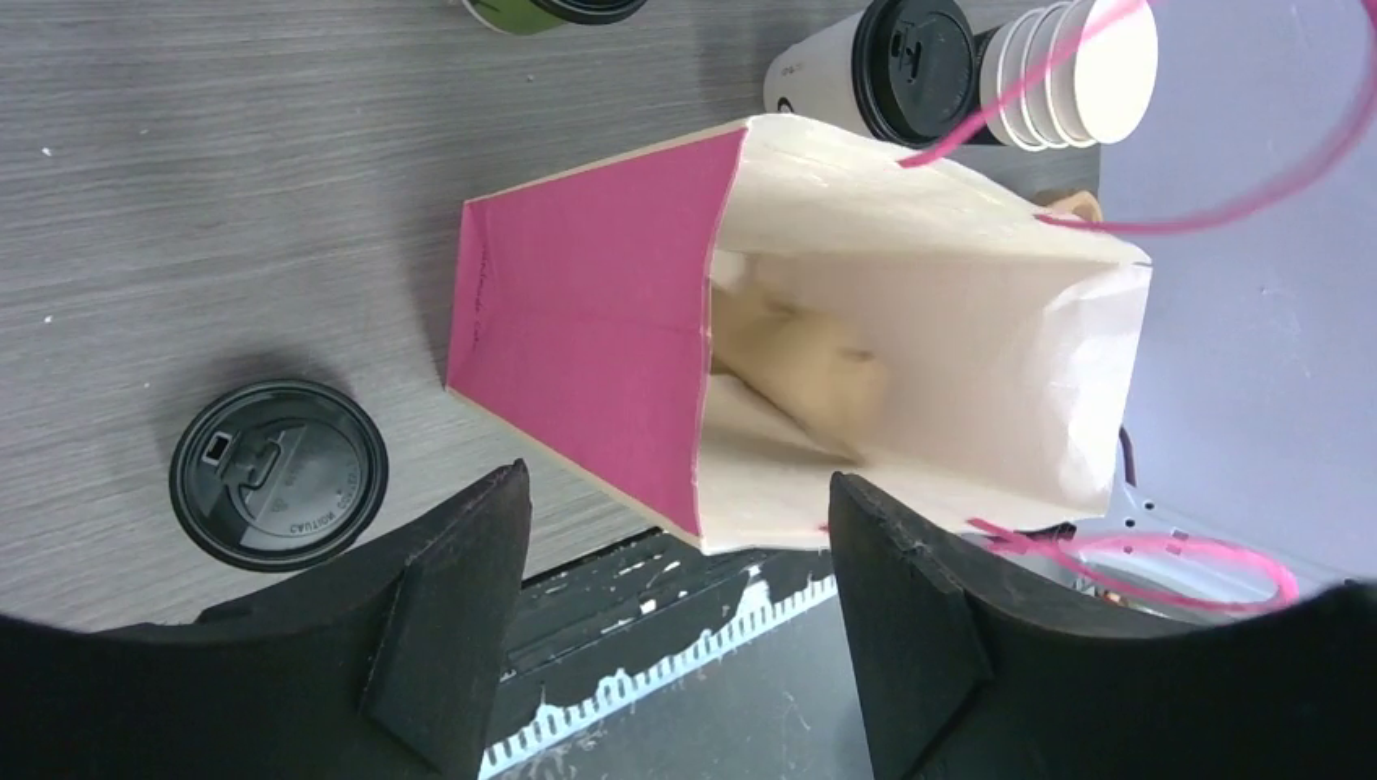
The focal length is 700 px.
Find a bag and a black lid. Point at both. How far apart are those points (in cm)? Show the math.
Bag: pixel (991, 299), depth ≈ 30.9 cm
Black lid: pixel (280, 459), depth ≈ 33.9 cm
Difference across the image ≈ 34.0 cm
Depth difference = 33.9 − 30.9 = 3.0 cm
Distance = √(difference across the image² + depth difference²) = √(34.0² + 3.0²) = 34.1 cm
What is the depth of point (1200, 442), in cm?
74.2
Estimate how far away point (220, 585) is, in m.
0.371
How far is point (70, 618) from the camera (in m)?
0.340
